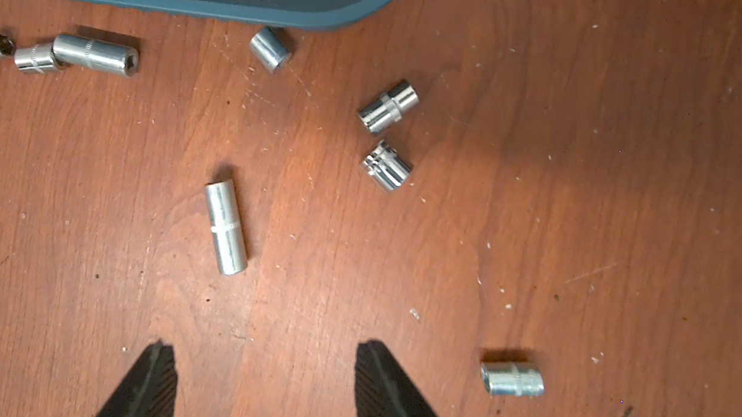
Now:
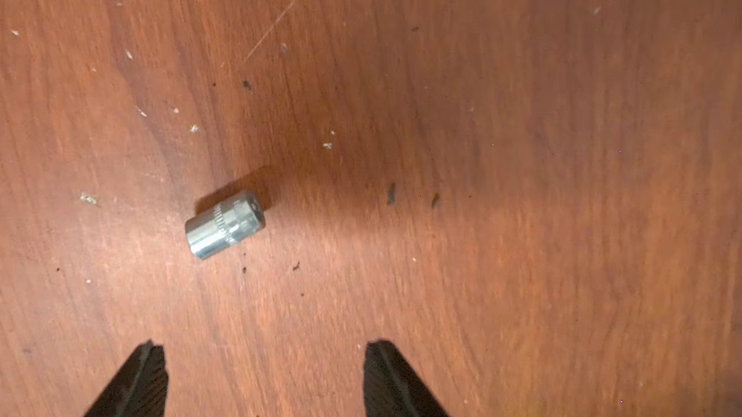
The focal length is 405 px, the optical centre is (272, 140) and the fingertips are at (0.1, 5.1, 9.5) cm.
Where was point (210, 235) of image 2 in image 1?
[508, 383]
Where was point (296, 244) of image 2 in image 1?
[543, 413]
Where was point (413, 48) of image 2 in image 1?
[678, 329]
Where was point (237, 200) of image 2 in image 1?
[531, 369]
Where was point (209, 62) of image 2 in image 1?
[538, 273]
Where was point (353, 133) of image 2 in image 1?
[616, 361]
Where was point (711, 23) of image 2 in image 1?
out of view
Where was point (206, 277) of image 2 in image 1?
[468, 403]
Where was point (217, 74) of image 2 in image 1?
[540, 282]
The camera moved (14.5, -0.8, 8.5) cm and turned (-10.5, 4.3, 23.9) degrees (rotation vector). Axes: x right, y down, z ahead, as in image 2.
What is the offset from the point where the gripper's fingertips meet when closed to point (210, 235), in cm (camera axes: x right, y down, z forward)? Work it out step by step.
Match in image 1: (508, 383)
Lens distortion: small
Without the rotation = (508, 383) rotated by (10.5, -4.3, -23.9) degrees = (511, 190)
Shift in x = 511 - 210 = 301 px
Pixels from centre = 511 - 272 = 239 px
Depth = (focal length * move right - pixels from centre * move ahead) / shift = (405 * 14.5 - 239 * 8.5) / 301 = (5872.5 - 2031.5) / 301 = 3841 / 301 = 12.8 cm
Right of the camera: about -2.0 cm
Down from the camera: about 2.8 cm
Offset = (right, down, depth) - fingertips = (-2.0, 2.8, 12.8) - (0.1, 5.1, 9.5) = (-2.1, -2.3, 3.3) cm
Between the fingers? no
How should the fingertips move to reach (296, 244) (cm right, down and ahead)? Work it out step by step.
Match in image 1: (543, 413)
Lens distortion: small
Without the rotation = (543, 413) rotated by (10.5, -4.3, -23.9) degrees = (546, 201)
Shift in x = 546 - 296 = 250 px
Pixels from centre = 546 - 272 = 274 px
Depth = (focal length * move right - pixels from centre * move ahead) / shift = (405 * 14.5 - 274 * 8.5) / 250 = (5872.5 - 2329) / 250 = 3543.5 / 250 = 14.2 cm
Right of the camera: about 0.8 cm
Down from the camera: about 3.4 cm
Offset = (right, down, depth) - fingertips = (0.8, 3.4, 14.2) - (0.1, 5.1, 9.5) = (0.7, -1.7, 4.7) cm
Between the fingers? no
